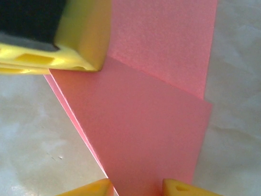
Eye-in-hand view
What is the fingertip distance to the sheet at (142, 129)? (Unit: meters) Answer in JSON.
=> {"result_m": 0.029}
